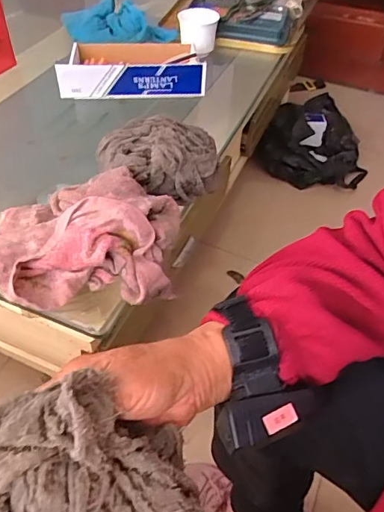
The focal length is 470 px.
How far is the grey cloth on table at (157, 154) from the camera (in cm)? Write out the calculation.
Edges: (103, 137), (214, 176)
Physical span ≈ 14.6 cm
Span in pixels = √((214 − 103)² + (176 − 137)²) = 118 px
Depth = focal length × physical span ÷ span in pixels = 470 × 14.6 ÷ 118 = 58.2 cm
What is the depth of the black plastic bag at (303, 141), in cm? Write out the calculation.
Edges: (254, 153), (359, 152)
Physical span ≈ 30.7 cm
Span in pixels = √((359 − 254)² + (153 − 152)²) = 105 px
Depth = focal length × physical span ÷ span in pixels = 470 × 30.7 ÷ 105 = 137.4 cm
